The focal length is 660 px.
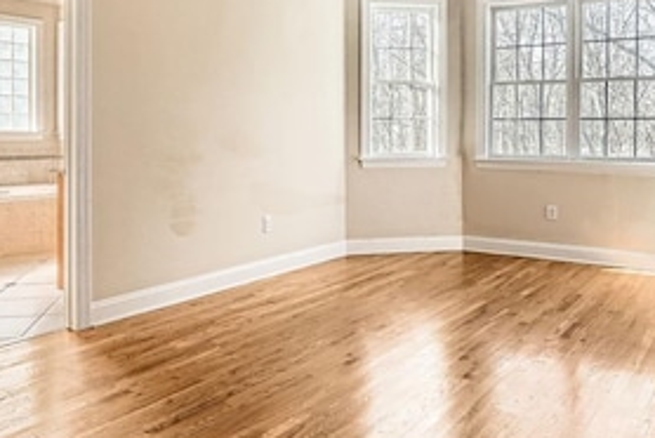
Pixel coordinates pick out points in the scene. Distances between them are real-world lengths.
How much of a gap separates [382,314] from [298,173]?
180 centimetres

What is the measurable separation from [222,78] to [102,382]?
2.44 metres

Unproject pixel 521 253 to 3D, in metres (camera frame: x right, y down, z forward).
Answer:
(1.87, 0.30, 6.28)

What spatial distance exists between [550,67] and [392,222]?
2.11 metres

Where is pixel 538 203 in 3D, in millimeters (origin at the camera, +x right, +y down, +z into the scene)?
(1995, -168, 6140)

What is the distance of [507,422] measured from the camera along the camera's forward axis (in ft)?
9.24

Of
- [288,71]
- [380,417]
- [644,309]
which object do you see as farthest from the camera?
[288,71]

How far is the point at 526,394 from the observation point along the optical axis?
3.09 m

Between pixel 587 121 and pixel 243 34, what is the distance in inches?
126

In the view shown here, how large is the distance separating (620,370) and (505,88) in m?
3.54

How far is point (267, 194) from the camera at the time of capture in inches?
215

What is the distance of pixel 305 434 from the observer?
2741mm

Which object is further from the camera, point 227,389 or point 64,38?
point 64,38

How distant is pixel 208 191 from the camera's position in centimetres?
489

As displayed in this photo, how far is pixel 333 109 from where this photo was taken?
6087 millimetres

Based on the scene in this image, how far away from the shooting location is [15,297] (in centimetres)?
494

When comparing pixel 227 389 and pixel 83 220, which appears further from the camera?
pixel 83 220

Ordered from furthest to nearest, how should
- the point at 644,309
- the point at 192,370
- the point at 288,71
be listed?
the point at 288,71
the point at 644,309
the point at 192,370

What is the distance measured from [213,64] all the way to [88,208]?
56.7 inches

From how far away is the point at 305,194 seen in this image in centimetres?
585

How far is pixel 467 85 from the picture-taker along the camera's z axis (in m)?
6.37

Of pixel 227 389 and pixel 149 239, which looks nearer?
pixel 227 389

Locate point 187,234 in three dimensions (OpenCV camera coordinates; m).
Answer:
(-1.00, 0.09, 4.78)
